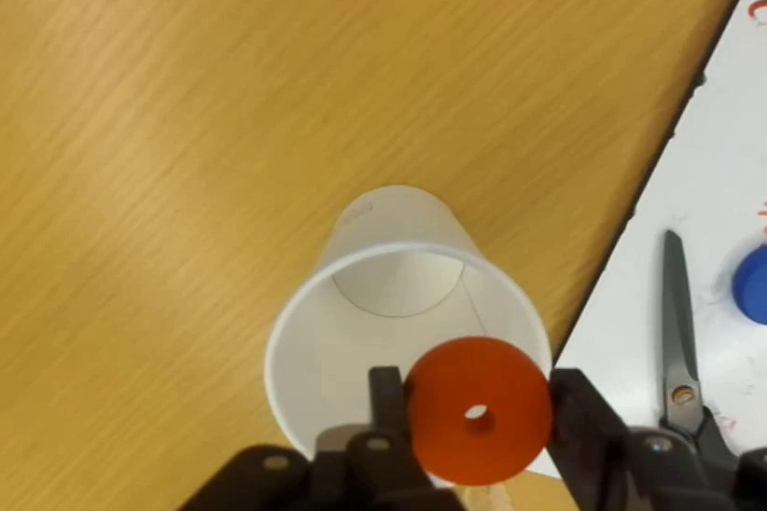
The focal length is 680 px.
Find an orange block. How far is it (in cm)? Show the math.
Position in the image: (473, 377)
Edges: (469, 337), (490, 484)
Apparent size = √((490 - 469)² + (484 - 337)²) = 148 px
Actual size ≈ 3.6 cm
Depth = focal length × actual size / apparent size = 680 × 3.6 / 148 = 16.5 cm
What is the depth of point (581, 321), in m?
0.31
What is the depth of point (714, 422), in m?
0.33
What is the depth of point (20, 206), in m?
0.30
